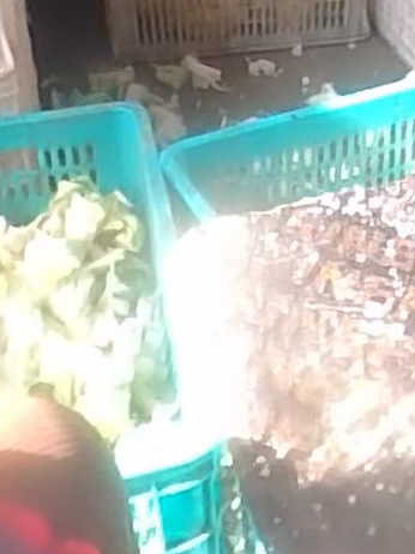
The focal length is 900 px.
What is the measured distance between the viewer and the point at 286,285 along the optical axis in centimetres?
65.7

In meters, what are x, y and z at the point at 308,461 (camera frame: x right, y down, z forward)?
(0.059, 0.104, 0.538)

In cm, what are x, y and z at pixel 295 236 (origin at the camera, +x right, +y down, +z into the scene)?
(6.8, -3.1, 69.5)

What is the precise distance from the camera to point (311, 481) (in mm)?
529

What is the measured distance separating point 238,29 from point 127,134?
757 mm

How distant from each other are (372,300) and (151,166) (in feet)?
1.251

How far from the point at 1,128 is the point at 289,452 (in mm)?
664

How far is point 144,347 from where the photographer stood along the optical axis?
3.390 feet

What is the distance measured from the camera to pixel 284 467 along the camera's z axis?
537mm

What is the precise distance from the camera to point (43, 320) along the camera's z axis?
1025 mm

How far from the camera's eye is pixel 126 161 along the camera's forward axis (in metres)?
1.061

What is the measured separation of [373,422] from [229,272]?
17.1 centimetres

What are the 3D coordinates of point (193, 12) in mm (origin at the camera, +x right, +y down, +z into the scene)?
(-27, -513, 1709)

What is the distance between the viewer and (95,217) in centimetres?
107.8

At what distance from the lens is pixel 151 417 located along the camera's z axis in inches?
39.39

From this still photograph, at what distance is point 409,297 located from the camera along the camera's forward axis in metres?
0.634

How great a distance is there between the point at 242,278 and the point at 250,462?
164 mm

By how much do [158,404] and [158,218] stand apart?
0.213 m
